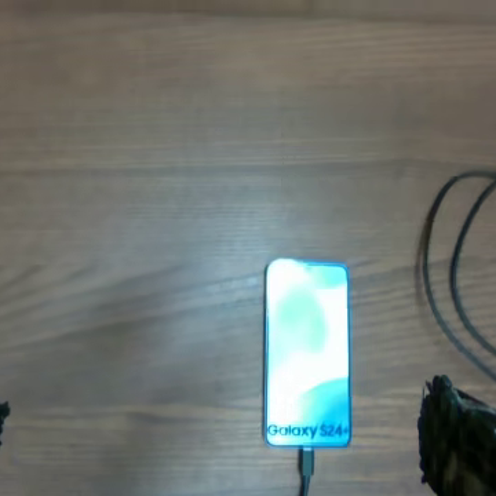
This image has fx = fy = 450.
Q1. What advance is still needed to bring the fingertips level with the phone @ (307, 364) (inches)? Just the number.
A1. 9.3

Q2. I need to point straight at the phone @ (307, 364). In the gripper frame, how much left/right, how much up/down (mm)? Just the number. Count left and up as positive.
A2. (-80, -190)

